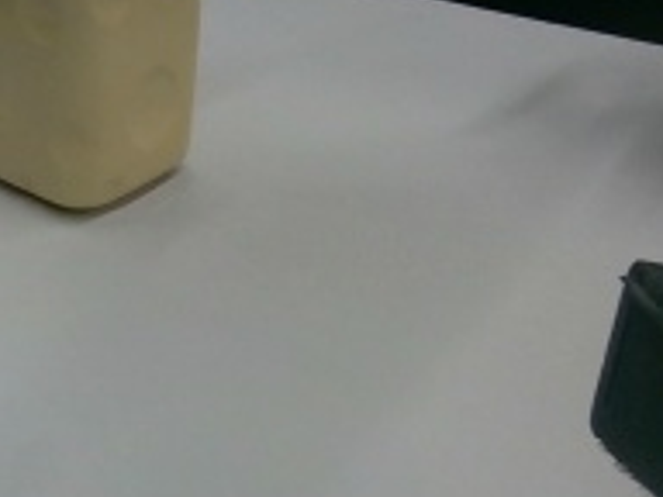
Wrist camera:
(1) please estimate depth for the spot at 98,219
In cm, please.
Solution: 30.4 cm
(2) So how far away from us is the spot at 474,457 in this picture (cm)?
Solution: 22.8 cm
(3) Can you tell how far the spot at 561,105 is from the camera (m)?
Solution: 0.497 m
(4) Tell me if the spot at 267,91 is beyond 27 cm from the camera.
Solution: yes
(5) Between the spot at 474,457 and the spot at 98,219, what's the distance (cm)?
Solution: 17.4 cm
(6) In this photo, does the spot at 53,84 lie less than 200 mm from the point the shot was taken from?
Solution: no
